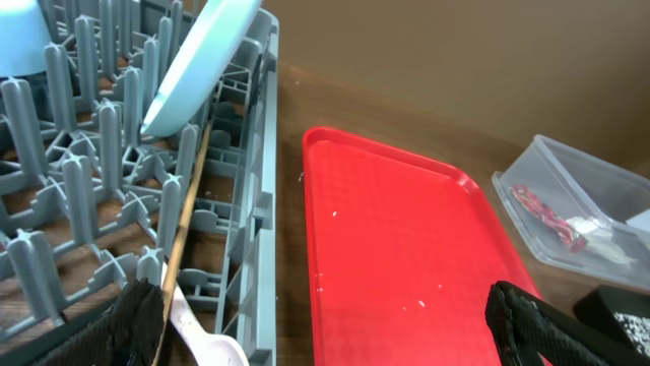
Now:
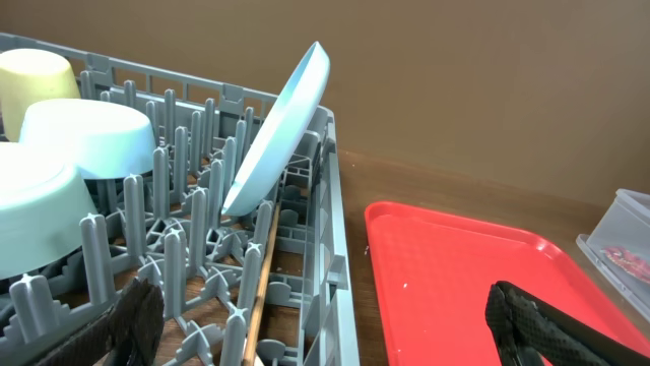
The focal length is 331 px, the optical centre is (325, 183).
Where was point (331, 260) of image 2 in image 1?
[258, 196]
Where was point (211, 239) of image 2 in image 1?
[130, 158]
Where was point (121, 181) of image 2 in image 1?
[2, 80]
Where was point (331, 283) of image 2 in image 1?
[257, 218]
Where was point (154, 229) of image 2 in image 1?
[58, 143]
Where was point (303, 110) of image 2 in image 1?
[235, 22]
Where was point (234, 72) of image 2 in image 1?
out of view
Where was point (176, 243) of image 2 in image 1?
[77, 170]
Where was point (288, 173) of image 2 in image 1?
[224, 86]
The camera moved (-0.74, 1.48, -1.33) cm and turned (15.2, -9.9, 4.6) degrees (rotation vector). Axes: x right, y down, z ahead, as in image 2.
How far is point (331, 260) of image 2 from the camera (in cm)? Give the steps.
Match in image 1: (258, 196)
Lens distortion: small
With the camera's turn undone = (258, 196) rotated by (-15.2, 9.9, -4.6) degrees = (319, 289)
Parallax in y = 289 − 260 = 29 px
Pixels from centre = 289 − 183 = 106 px
Depth = (focal length × move down − pixels from centre × move ahead) ÷ parallax = (331 × 1.48 − 106 × (-1.33)) ÷ 29 = (489.88 − (-140.98)) ÷ 29 = 630.86 ÷ 29 = 21.8 cm
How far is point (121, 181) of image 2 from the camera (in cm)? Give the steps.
Match in image 1: (2, 80)
Lens distortion: small
With the camera's turn undone = (2, 80) rotated by (-15.2, 9.9, -4.6) degrees = (104, 198)
Parallax in x = 104 − 121 = -17 px
Pixels from centre = 104 − 325 = -221 px
Depth = (focal length × move right − pixels from centre × move ahead) ÷ parallax = (331 × (-0.74) − (-221) × (-1.33)) ÷ (-17) = (-244.94 − 293.93) ÷ (-17) = -538.87 ÷ (-17) = 31.7 cm
